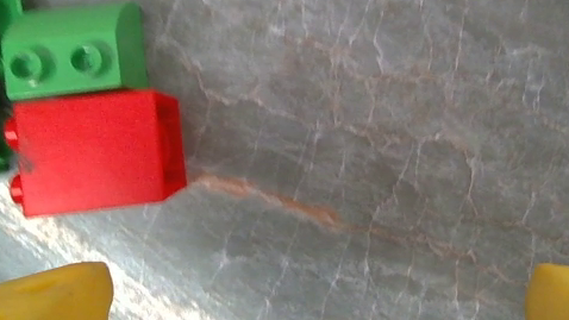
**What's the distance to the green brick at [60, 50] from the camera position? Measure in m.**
0.129 meters

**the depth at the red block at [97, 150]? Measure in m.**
0.127 meters

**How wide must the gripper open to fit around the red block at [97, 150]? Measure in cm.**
3.1 centimeters

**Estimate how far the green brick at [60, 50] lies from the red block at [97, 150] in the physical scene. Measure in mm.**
30 millimeters

